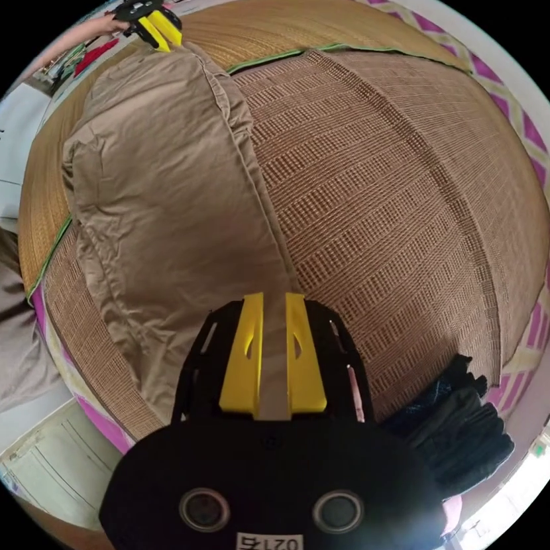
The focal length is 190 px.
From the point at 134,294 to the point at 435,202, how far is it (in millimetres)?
553

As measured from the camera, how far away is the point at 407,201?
10.38 inches

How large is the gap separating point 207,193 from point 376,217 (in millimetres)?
258

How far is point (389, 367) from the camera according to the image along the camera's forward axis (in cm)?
26.2

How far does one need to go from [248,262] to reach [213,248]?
5.6 centimetres

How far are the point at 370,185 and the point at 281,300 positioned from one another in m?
0.229

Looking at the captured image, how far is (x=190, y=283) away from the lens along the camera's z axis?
25.9 cm

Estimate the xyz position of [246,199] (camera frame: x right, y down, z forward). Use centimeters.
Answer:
(-4.1, -11.0, 26.0)

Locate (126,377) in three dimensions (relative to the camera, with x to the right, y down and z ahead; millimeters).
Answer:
(-299, 193, 266)

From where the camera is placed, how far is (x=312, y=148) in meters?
0.261

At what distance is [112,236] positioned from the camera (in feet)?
0.853

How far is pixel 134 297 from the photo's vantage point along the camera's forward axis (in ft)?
0.838

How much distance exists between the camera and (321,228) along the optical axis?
0.862 ft

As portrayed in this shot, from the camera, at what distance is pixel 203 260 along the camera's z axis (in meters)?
0.260

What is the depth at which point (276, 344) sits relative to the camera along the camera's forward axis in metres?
0.263

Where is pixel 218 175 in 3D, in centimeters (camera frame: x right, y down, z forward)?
(-8.5, -15.3, 26.0)

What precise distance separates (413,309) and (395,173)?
0.772 ft

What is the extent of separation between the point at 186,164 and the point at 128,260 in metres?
0.183
